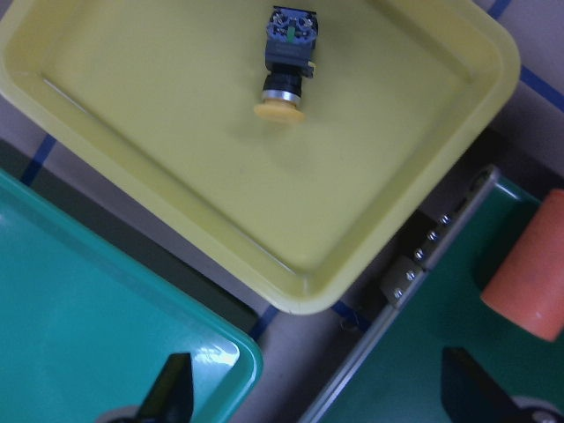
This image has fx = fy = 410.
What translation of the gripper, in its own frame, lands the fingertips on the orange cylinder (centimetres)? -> 13.4 cm right / 0.2 cm up / 8.9 cm forward.
